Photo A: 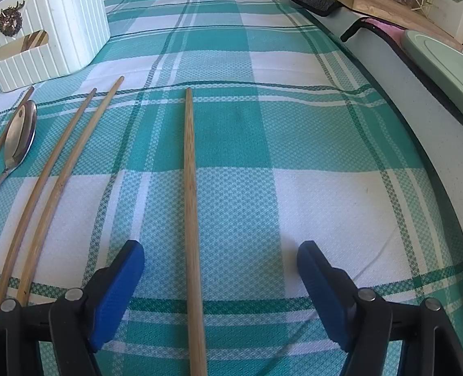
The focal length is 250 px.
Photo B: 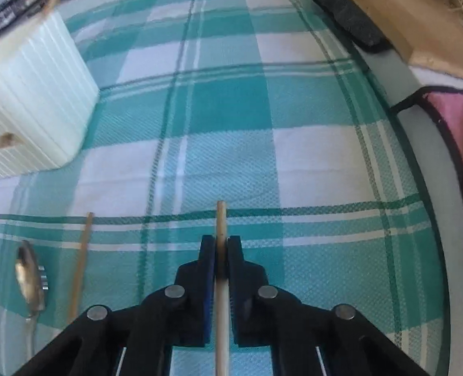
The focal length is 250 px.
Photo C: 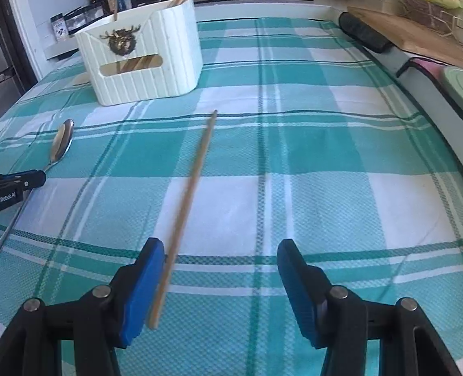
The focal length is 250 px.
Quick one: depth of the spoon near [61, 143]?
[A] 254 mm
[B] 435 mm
[A]
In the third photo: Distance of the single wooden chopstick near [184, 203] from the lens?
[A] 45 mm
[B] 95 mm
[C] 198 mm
[C]
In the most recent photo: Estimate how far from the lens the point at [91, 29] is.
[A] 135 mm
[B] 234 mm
[B]
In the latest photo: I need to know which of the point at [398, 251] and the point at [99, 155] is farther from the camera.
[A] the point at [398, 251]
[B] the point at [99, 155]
[B]
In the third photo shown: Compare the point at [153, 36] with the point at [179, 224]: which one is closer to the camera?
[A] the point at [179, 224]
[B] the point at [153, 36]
[A]
